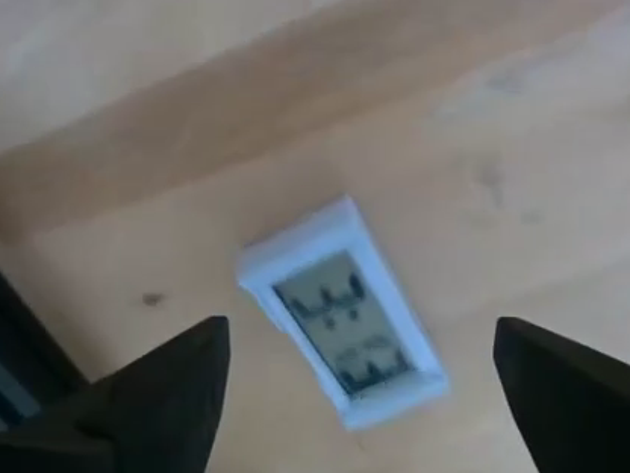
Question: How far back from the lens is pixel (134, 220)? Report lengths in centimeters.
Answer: That's 13.6 cm.

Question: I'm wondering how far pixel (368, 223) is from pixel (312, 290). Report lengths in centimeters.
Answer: That's roughly 2.4 cm.

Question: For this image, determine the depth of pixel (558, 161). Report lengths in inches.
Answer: Close to 5.0 in.

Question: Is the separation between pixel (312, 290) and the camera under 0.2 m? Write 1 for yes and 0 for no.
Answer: 1

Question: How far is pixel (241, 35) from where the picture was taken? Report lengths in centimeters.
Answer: 11.5 cm, roughly.

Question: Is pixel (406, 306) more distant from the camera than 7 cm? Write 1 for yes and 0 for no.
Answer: 1

